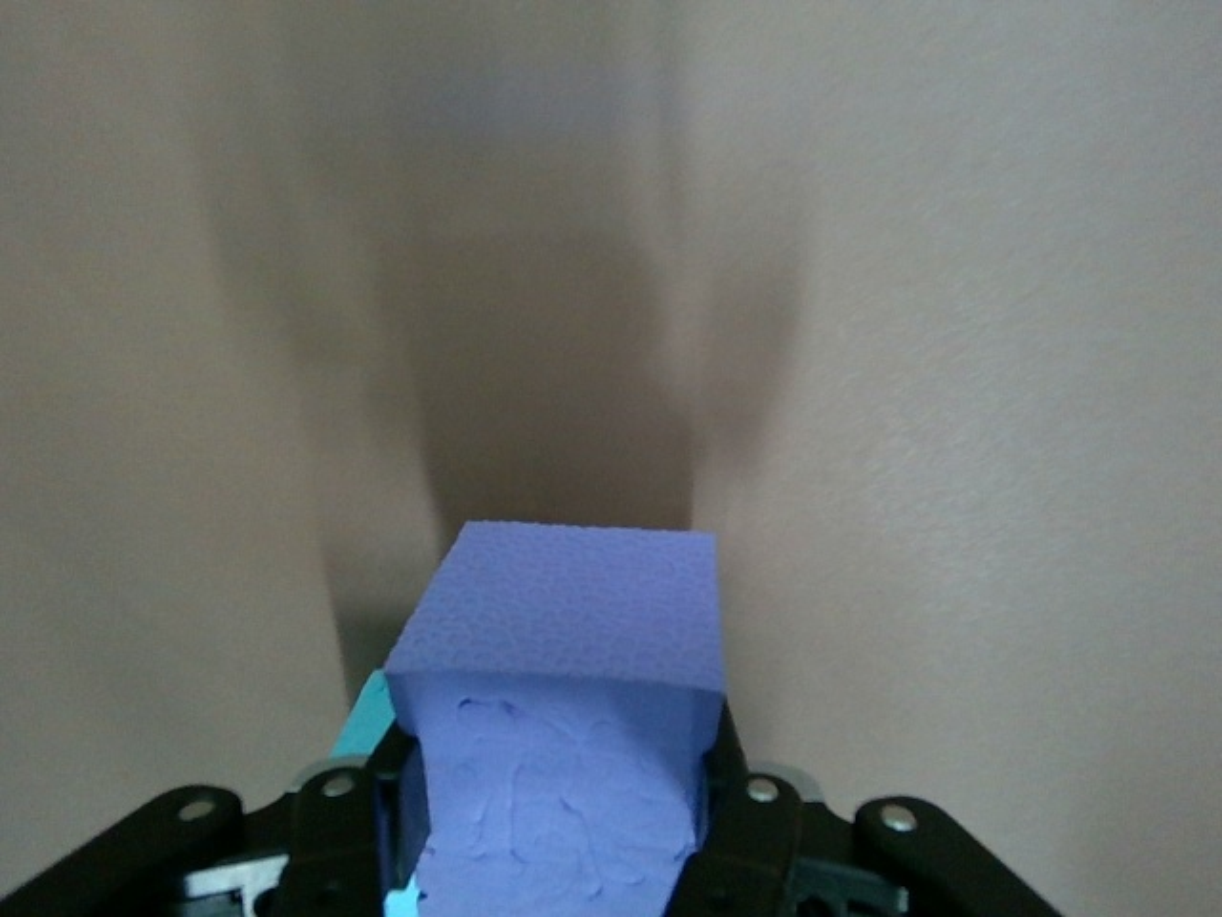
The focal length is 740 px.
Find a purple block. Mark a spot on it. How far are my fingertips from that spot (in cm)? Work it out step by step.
Where the fingertips would meet: at (570, 746), depth ~ 16.4 cm
Purple block: at (558, 679), depth ~ 12.4 cm
Ahead = object depth - fingertip depth = 12.4 - 16.4 = -4.0 cm
Right of the fingertips ~ 0.1 cm
Down from the fingertips ~ -2.7 cm
Total distance = sqrt(ahead**2 + right**2 + down**2) = sqrt((-4.0)**2 + 0.1**2 + (-2.7)**2) = 4.8 cm
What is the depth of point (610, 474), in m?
0.20
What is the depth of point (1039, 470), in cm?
17.6
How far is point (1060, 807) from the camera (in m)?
0.21
